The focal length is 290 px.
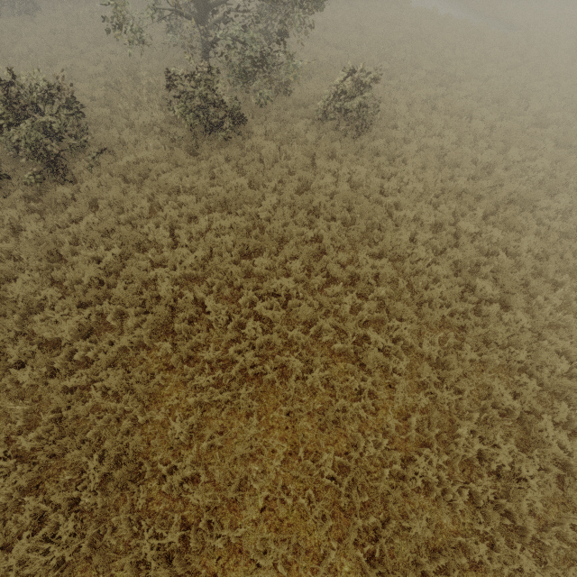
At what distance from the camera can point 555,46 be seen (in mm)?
19094

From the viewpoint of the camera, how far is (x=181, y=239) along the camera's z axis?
873cm

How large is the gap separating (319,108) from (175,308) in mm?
10458

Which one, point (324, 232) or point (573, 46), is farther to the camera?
point (573, 46)

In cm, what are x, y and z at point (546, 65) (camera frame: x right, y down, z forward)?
(1474, -1274, 1647)

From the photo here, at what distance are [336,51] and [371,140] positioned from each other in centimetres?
839

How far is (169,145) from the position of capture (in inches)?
459

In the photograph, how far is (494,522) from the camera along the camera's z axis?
5.16 m

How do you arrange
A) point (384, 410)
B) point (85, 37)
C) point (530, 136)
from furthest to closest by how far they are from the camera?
1. point (85, 37)
2. point (530, 136)
3. point (384, 410)

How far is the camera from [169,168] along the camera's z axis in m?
10.9

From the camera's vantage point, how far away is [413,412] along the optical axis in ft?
21.4

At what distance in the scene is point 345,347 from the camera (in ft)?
23.3

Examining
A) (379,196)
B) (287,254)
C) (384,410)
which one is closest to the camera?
(384,410)

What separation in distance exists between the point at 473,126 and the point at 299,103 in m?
7.80

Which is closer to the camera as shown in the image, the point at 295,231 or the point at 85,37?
the point at 295,231

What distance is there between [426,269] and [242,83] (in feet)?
33.3

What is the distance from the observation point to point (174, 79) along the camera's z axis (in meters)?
9.84

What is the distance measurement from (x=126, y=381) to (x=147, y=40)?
19.7 metres

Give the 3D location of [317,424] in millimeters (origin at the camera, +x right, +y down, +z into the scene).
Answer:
(643, 2978, 6332)

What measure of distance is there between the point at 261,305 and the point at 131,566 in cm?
534

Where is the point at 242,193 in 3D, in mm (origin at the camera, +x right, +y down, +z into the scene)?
(-1574, -3225, 9781)

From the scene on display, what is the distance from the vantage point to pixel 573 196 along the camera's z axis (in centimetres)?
1046

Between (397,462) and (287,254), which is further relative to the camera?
(287,254)
